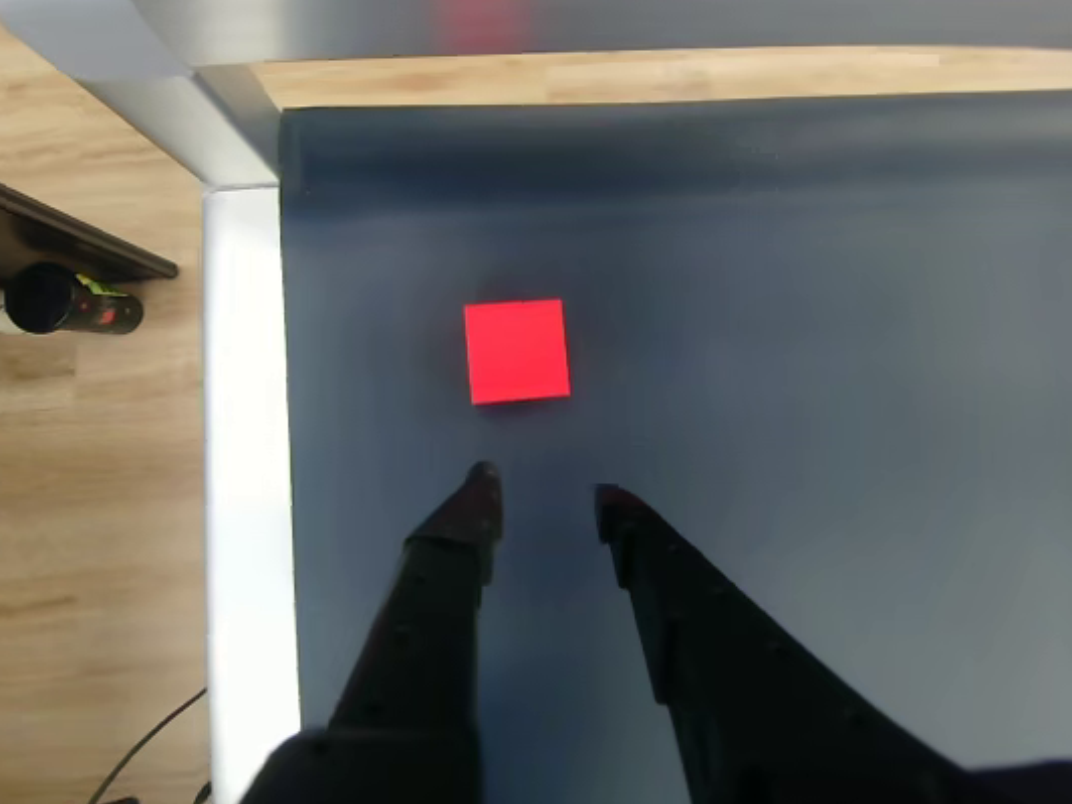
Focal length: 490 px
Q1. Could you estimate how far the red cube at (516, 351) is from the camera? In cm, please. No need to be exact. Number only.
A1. 15

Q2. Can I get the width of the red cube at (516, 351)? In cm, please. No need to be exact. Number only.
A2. 3

